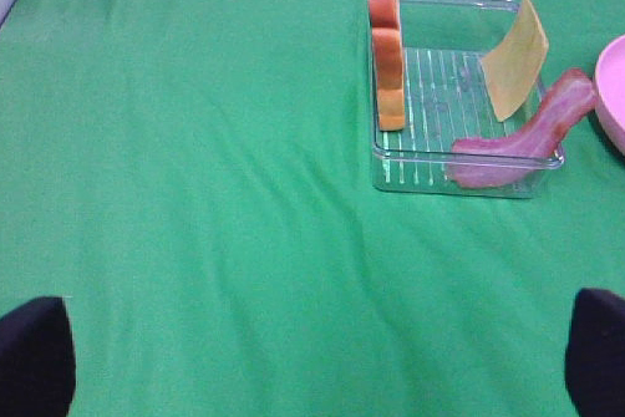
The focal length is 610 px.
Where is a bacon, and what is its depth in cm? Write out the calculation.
Pixel: (573, 96)
Endpoints: (455, 180), (596, 91)
Span in the image = sqrt((596 - 455)**2 + (180 - 91)**2) = 167 px
Actual span ~ 11.2 cm
Depth = focal length * actual span / span in the image = 610 * 11.2 / 167 = 40.9 cm
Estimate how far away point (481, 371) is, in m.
0.38
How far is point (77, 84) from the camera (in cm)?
52.2
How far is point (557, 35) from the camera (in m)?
0.60
